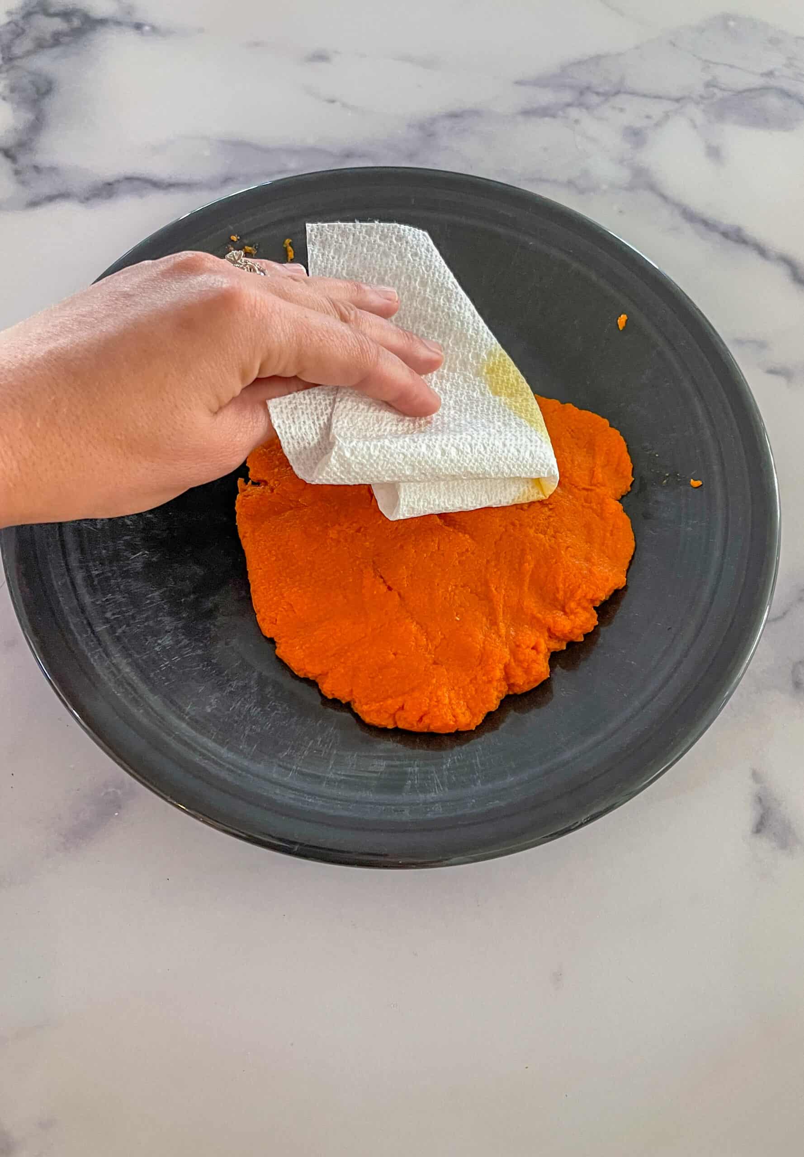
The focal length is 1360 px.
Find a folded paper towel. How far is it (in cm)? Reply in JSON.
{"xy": [467, 388], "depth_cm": 46.2}
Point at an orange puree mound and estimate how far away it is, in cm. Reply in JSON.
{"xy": [435, 582], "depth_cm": 45.9}
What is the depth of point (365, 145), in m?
0.594
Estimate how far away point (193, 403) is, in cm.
40.6
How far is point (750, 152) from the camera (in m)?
0.597
